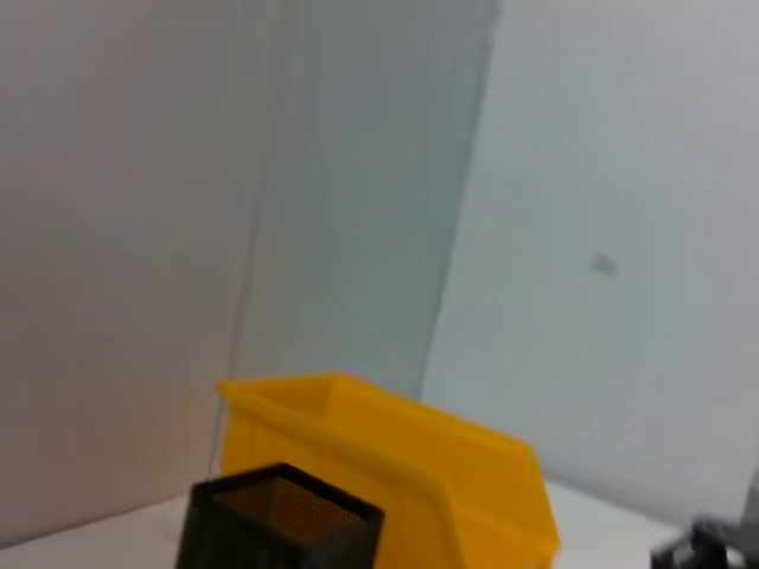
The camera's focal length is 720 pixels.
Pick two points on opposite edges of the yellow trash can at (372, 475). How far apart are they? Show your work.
Actual span ≈ 24.5 cm
Edge pixels: (227, 419), (557, 546)
Span in pixels = √((557 - 227)² + (546 - 419)²) = 354 px
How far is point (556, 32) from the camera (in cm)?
90.4
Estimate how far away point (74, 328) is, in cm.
47.7
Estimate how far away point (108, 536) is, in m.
0.51
